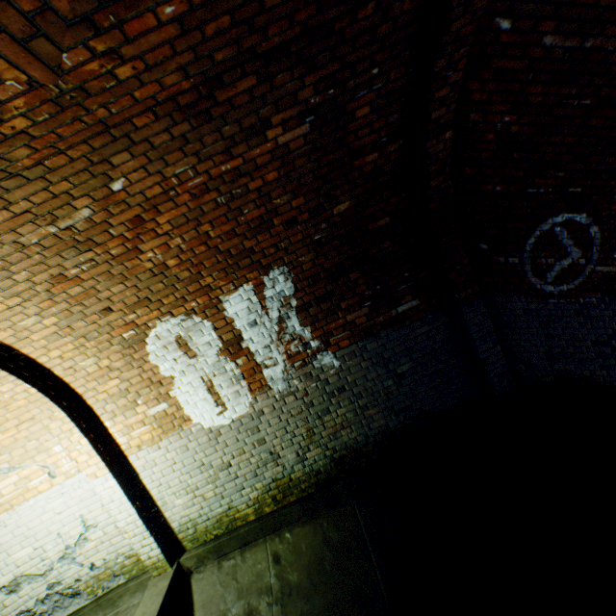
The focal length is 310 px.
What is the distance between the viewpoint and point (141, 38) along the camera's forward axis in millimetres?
1354

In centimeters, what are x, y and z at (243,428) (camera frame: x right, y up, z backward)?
(-85, -158, -404)

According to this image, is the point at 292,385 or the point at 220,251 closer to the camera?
the point at 220,251

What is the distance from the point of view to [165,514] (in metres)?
4.15

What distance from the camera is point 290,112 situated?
2.40 m

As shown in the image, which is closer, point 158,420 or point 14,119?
point 14,119

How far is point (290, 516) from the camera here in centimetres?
412

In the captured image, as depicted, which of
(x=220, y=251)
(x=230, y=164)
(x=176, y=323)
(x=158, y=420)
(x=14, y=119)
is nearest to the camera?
(x=14, y=119)

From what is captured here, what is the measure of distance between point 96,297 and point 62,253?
23.9 inches

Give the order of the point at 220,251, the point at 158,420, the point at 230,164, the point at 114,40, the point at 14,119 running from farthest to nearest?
the point at 158,420
the point at 220,251
the point at 230,164
the point at 14,119
the point at 114,40

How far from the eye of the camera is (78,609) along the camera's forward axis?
4.09 meters

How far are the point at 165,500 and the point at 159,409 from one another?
1.31m

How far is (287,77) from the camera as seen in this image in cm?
214

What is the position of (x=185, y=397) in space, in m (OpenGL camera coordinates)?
(-1.56, -1.14, -3.91)

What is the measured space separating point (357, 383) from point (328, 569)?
7.05 feet

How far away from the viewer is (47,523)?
156 inches

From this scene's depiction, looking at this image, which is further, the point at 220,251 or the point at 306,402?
the point at 306,402

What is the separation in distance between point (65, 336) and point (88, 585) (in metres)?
3.51

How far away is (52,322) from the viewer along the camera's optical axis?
3188 millimetres

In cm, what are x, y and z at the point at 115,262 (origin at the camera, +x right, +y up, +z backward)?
(-183, 44, -294)

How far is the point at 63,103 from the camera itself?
1490 millimetres

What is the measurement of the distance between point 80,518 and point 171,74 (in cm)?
519

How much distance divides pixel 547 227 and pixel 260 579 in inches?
219
